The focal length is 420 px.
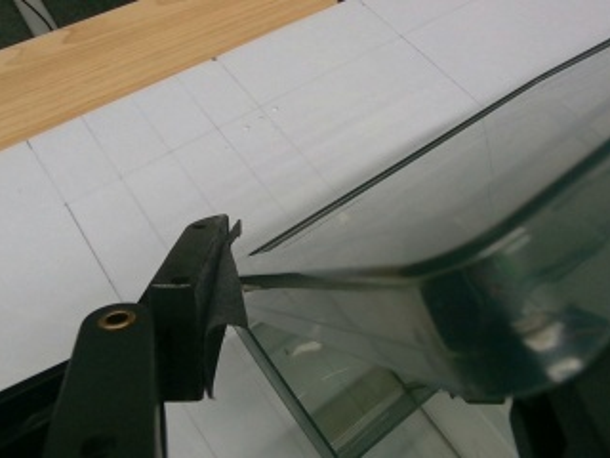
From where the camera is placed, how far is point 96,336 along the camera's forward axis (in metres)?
0.066

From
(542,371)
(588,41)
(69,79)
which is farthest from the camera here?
(588,41)

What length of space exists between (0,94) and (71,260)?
0.469 ft

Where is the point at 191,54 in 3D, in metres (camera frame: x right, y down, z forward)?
(-0.080, -0.122, 0.285)

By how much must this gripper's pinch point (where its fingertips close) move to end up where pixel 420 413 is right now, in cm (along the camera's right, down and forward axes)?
(4.7, 7.1, 6.6)

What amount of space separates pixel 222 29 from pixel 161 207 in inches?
6.34

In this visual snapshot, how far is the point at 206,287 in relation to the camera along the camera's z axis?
0.085 m

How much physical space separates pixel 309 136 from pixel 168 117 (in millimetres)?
83

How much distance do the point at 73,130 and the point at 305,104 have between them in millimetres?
135

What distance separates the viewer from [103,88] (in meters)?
0.263

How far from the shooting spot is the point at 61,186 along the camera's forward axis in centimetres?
20.8

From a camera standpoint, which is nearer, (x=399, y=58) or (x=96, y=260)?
(x=96, y=260)

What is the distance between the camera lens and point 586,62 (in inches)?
11.95

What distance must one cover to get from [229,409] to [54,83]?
23.3 cm

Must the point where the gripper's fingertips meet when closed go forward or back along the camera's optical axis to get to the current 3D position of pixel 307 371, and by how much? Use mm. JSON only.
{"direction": "forward", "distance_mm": 68}

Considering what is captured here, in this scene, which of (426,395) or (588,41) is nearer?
(426,395)

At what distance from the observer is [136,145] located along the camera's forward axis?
0.224 meters

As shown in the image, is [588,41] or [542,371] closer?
[542,371]

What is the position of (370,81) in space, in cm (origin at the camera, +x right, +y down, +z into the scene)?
(4.2, -9.5, 26.8)

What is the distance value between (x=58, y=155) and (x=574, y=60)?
343mm

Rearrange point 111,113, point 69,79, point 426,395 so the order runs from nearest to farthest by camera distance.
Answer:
point 426,395, point 111,113, point 69,79

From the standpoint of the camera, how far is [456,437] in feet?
0.581

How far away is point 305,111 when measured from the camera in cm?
25.0

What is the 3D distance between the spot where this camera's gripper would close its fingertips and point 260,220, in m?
0.103

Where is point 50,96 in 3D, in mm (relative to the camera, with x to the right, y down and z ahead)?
(-163, -85, 254)

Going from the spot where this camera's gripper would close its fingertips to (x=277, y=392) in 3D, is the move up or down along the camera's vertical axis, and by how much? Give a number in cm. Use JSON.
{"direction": "down", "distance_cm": 6.2}

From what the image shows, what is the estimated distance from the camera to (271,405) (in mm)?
174
